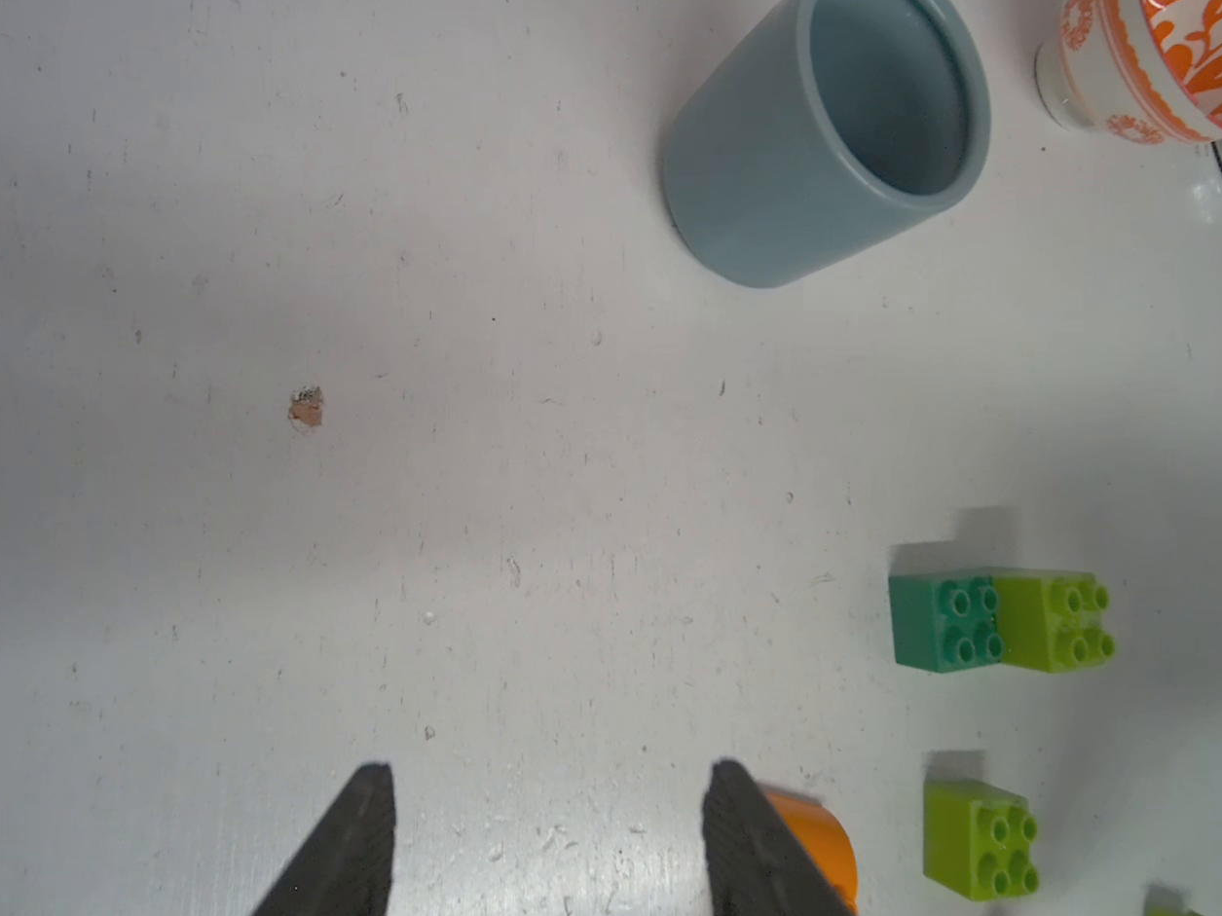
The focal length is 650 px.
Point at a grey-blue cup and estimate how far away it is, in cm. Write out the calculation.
Location: (827, 139)
Opposite edges: (740, 43), (916, 223)
Size in the image = √((916 - 740)² + (223 - 43)²) = 252 px
Physical size ≈ 7.4 cm
Distance = focal length · physical size / size in the image = 650 · 7.4 / 252 = 19.1 cm
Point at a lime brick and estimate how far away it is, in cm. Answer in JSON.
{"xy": [977, 821], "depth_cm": 24.1}
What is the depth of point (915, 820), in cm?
25.1
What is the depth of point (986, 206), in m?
0.314
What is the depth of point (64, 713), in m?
0.161
